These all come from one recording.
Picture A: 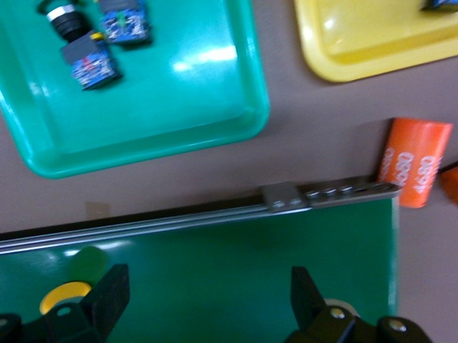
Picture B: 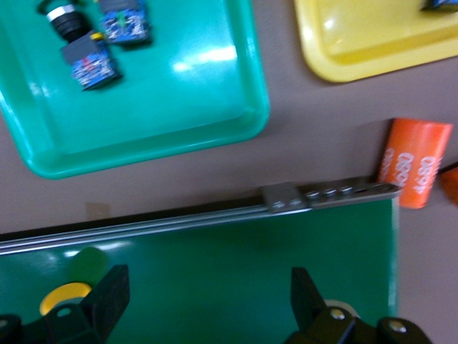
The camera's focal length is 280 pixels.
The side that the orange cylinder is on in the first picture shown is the right.
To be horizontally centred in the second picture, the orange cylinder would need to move left.
